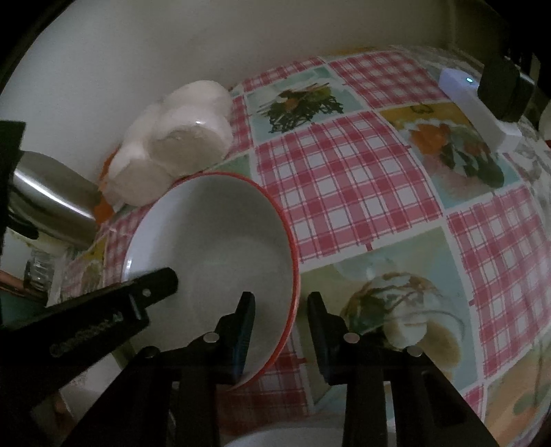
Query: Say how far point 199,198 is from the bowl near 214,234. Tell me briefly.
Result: The distance is about 3.0 centimetres.
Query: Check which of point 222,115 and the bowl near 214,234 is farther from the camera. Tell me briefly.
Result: My answer is point 222,115.
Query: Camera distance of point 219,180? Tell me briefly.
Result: 10.5 centimetres from the camera.
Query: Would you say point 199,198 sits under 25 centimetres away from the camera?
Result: Yes.
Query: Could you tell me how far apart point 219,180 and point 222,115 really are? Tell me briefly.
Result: Roughly 11.3 centimetres.
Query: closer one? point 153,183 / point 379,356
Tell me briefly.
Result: point 379,356
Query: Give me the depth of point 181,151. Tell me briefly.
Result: 16.5 centimetres, roughly.
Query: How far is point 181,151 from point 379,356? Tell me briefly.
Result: Around 20.4 centimetres.
